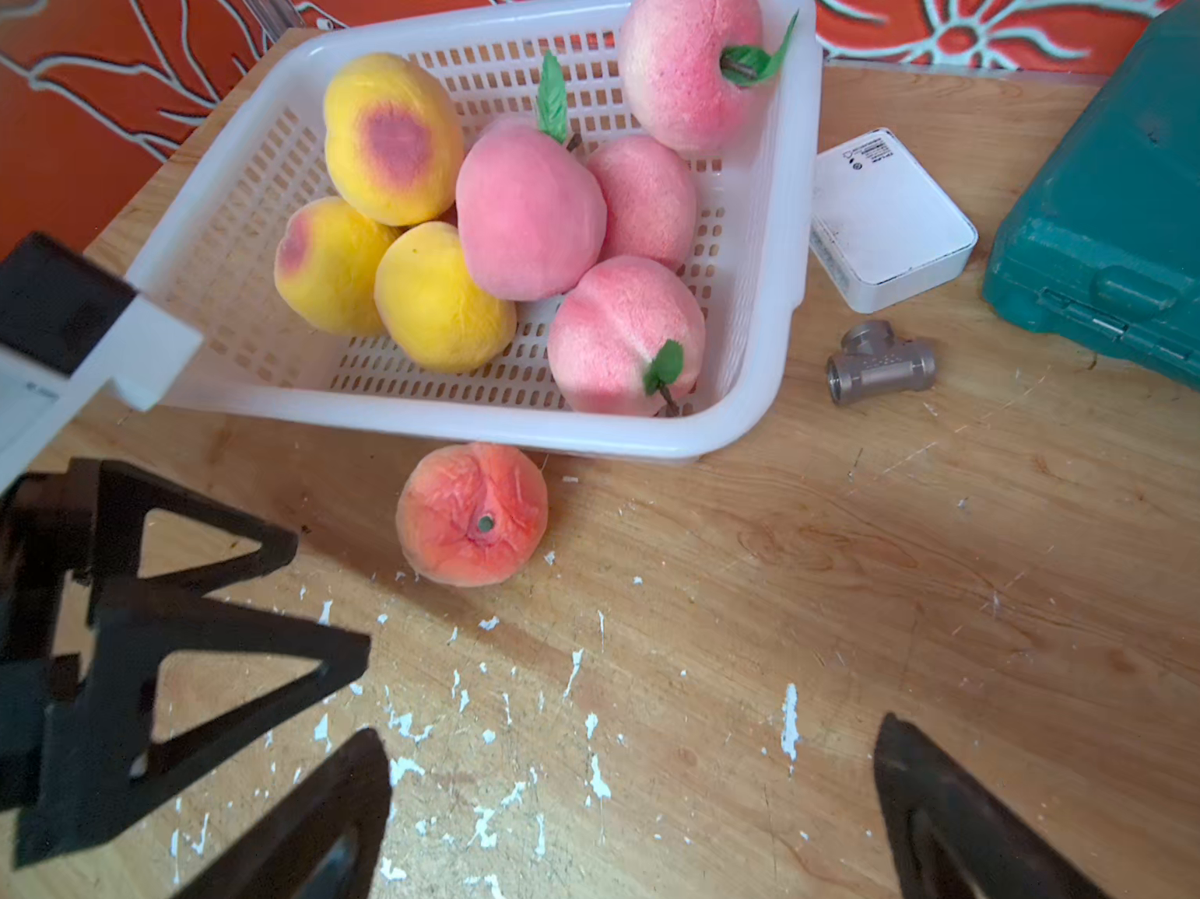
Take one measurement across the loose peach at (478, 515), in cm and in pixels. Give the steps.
Physical size ~ 6.9 cm
Edges: (395, 515), (548, 515)
Size in pixels = 548 - 395 = 153 px
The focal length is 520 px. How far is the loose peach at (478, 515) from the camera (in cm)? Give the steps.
Depth = focal length * physical size / size in pixels = 520 * 6.9 / 153 = 23.5 cm
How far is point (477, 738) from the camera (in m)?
0.254
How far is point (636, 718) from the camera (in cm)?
24.3
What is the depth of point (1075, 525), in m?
0.238
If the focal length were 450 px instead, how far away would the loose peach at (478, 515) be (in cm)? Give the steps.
Depth = focal length * physical size / size in pixels = 450 * 6.9 / 153 = 20.3 cm
